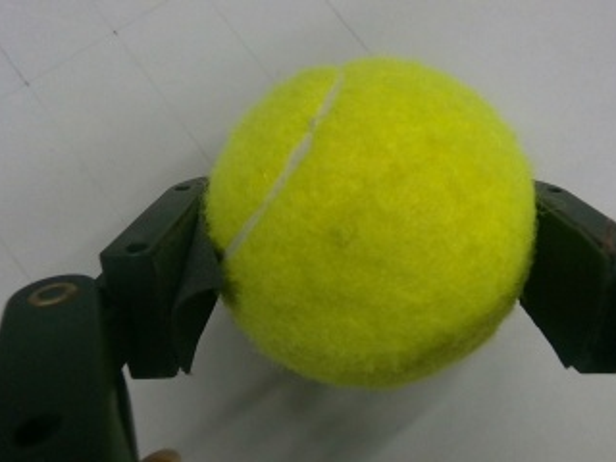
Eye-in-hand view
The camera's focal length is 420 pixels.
Q1. What's the depth to the point at column 145, row 341?
A1. 7.3cm

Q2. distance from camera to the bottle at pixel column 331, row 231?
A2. no bottle visible

Q3. Give the pixel coordinates of the yellow tennis ball.
A3. column 372, row 222

Q4. Please determine whether the point at column 222, row 122 is closer to the camera than the point at column 513, row 178.
A4. nope

